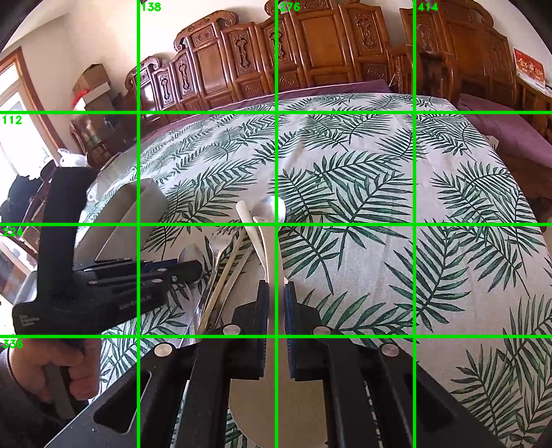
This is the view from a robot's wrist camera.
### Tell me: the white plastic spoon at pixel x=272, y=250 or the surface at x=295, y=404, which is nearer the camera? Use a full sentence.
In this photo, of the white plastic spoon at pixel x=272, y=250 and the surface at x=295, y=404, the one closer to the camera is the surface at x=295, y=404.

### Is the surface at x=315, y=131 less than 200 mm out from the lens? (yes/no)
no

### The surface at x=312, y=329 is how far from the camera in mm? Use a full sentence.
The depth of the surface at x=312, y=329 is 74 mm.

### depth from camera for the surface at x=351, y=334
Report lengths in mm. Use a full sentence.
The distance from the camera to the surface at x=351, y=334 comes out to 138 mm.

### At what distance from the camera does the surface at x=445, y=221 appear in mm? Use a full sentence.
Relative to the camera, the surface at x=445, y=221 sits at a depth of 173 mm.

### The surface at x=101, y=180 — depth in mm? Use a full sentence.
From the viewpoint of this photo, the surface at x=101, y=180 is 710 mm away.

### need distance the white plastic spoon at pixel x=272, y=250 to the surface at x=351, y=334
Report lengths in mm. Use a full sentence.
A straight line from the white plastic spoon at pixel x=272, y=250 to the surface at x=351, y=334 would be 84 mm long.

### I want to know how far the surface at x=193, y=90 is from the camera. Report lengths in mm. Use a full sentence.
The surface at x=193, y=90 appears at a camera distance of 1244 mm.

